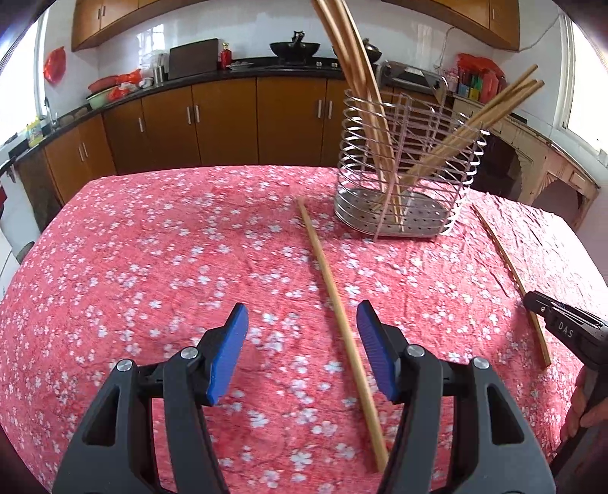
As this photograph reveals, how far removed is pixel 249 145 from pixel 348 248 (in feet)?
4.068

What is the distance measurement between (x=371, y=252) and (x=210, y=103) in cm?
128.5

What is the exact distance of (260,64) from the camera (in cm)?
124.2

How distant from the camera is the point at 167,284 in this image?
16.9 centimetres

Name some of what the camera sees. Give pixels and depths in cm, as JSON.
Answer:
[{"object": "desk", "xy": [152, 266], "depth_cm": 18.1}]

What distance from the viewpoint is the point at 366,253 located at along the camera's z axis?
207 mm

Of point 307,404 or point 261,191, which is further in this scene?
point 261,191

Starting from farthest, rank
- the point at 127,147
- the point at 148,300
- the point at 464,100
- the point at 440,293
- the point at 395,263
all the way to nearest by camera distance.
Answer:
1. the point at 127,147
2. the point at 464,100
3. the point at 395,263
4. the point at 440,293
5. the point at 148,300

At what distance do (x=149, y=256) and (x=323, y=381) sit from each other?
0.612 feet

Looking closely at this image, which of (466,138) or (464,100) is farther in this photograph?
(464,100)

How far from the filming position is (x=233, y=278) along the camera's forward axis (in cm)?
17.9

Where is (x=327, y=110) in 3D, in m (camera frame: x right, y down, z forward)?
(0.129, -0.735, 1.106)

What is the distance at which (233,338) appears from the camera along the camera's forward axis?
93 mm

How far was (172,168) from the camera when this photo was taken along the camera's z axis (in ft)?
4.271

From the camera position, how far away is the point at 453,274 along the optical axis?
0.191 meters

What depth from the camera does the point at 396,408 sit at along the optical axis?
0.111m

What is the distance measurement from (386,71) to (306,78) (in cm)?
107.2

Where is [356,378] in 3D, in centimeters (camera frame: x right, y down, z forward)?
(3.2, 8.0, 12.5)
